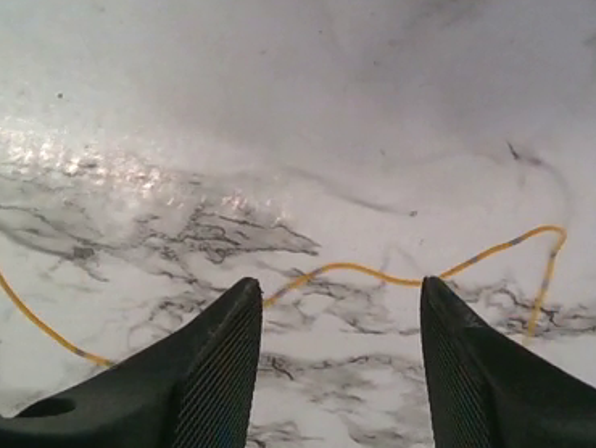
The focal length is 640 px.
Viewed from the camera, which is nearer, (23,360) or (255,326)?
(255,326)

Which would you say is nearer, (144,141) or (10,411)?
(144,141)

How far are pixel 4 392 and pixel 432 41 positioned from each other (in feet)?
0.559

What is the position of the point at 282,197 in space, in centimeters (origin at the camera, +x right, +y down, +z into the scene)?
(-0.4, -0.8, 18.1)

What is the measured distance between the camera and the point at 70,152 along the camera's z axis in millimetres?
166

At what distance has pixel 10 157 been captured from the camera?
165 mm

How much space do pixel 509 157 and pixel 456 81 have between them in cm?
3.1

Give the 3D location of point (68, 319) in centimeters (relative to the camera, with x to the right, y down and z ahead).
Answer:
(-6.9, 2.9, 19.7)

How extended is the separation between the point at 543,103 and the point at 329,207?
6.8 centimetres

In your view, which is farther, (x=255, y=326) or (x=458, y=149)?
(x=458, y=149)

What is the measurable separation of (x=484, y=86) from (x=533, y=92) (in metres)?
0.016

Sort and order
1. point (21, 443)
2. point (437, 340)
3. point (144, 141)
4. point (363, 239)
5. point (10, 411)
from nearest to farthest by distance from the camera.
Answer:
point (21, 443), point (437, 340), point (144, 141), point (363, 239), point (10, 411)

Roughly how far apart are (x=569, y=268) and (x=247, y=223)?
111mm

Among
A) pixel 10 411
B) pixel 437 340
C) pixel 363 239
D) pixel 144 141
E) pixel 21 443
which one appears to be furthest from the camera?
pixel 10 411

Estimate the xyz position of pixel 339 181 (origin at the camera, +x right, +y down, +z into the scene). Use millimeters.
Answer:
(12, -12, 180)

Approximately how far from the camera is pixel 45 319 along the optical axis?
0.196m

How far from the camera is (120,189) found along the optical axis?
0.174 m

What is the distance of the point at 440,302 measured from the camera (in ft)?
0.406

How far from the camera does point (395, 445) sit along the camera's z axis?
251 mm

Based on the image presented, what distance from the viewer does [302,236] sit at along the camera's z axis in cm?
18.9

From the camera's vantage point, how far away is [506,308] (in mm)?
217

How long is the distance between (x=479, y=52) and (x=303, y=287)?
8.8 cm

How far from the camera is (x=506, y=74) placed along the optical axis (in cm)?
16.7
